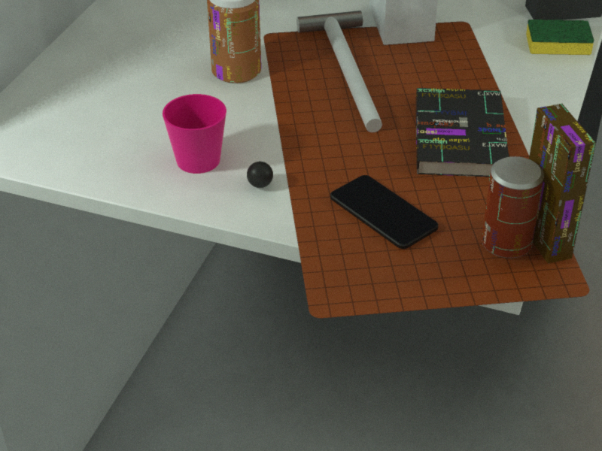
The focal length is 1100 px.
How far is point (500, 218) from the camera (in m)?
1.397
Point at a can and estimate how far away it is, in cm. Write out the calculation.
Position in the image: (512, 207)
Edges: (503, 257), (520, 157)
Apparent size = sqrt((520 - 503)^2 + (257 - 157)^2) = 101 px
Physical size ≈ 13.3 cm
Depth = focal length * physical size / apparent size = 1100 * 13.3 / 101 = 144.9 cm
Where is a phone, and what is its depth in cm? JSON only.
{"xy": [384, 211], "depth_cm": 149.9}
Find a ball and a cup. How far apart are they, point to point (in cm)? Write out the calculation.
Ball: at (259, 174), depth ≈ 152.8 cm
Cup: at (196, 143), depth ≈ 153.3 cm
Offset across the image ≈ 9.9 cm
Depth offset = 153.3 - 152.8 = 0.5 cm
Distance = sqrt(offset across the image^2 + depth offset^2) = sqrt(9.9^2 + 0.5^2) = 9.9 cm
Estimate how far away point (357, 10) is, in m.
1.883
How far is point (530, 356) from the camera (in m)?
2.547
